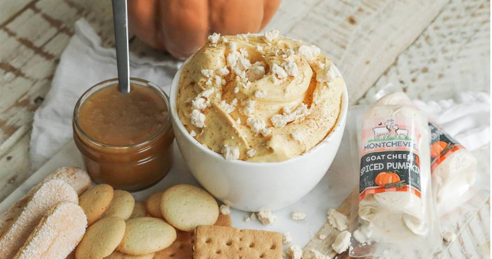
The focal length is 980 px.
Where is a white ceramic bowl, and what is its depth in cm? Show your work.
Pixel: (256, 175)
Edges: (185, 160), (325, 172)
Size in the image = sqrt((325 - 185)^2 + (172 - 160)^2) = 141 px
Physical size: about 9.9 cm
Distance from the camera = focal length * physical size / size in the image = 980 * 9.9 / 141 = 68.8 cm
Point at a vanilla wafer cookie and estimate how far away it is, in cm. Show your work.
Pixel: (96, 202)
Edges: (87, 224), (107, 184)
Size in the image = sqrt((107 - 87)^2 + (224 - 184)^2) = 45 px
Physical size: about 3.2 cm
Distance from the camera = focal length * physical size / size in the image = 980 * 3.2 / 45 = 69.7 cm
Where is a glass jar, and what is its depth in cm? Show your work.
Pixel: (129, 155)
Edges: (74, 112), (165, 174)
Size in the image = sqrt((165 - 74)^2 + (174 - 112)^2) = 110 px
Physical size: about 8.2 cm
Distance from the camera = focal length * physical size / size in the image = 980 * 8.2 / 110 = 73.1 cm
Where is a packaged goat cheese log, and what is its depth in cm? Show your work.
Pixel: (445, 163)
Edges: (400, 91), (466, 200)
Size in the image = sqrt((466 - 400)^2 + (200 - 91)^2) = 127 px
Physical size: about 9.6 cm
Distance from the camera = focal length * physical size / size in the image = 980 * 9.6 / 127 = 74.1 cm
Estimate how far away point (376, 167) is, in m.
0.71
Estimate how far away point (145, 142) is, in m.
0.71
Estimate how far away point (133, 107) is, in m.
0.73
